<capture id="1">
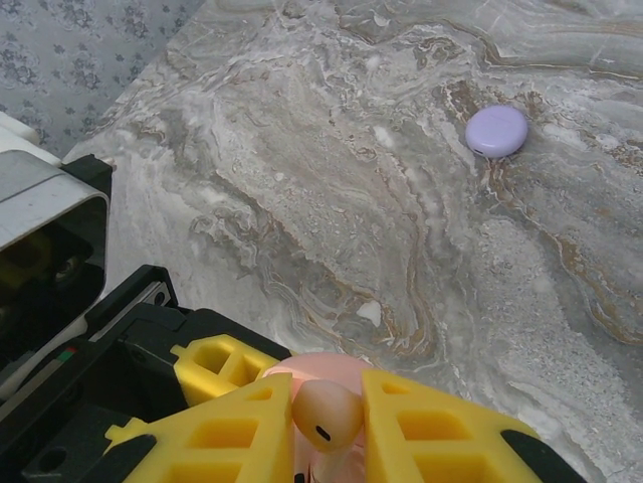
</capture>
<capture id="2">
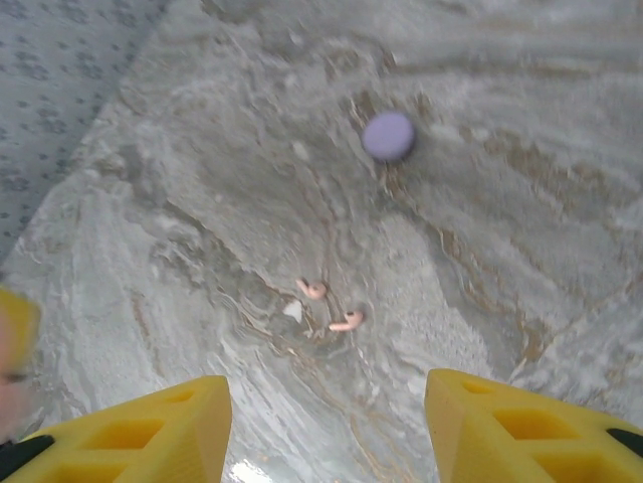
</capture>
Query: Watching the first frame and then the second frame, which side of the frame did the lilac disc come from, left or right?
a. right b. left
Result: a
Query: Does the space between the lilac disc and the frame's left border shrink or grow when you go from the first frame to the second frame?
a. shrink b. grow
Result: a
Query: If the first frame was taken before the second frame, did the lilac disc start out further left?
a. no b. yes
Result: a
